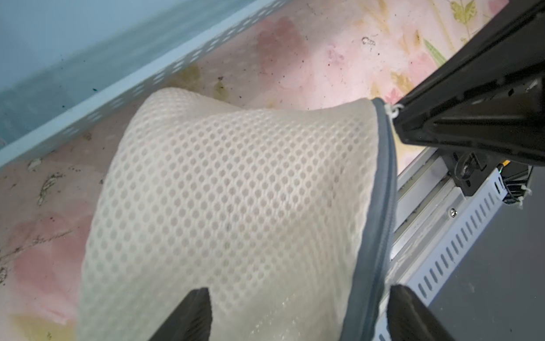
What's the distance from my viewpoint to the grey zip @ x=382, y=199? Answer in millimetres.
roughly 105 mm
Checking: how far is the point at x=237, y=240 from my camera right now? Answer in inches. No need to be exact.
roughly 5 in
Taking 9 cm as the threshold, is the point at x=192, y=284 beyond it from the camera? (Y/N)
Y
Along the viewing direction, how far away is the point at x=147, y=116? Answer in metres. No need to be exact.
roughly 0.14 m
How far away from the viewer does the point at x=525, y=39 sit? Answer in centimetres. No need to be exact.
roughly 9 cm
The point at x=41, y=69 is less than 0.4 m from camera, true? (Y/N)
Y
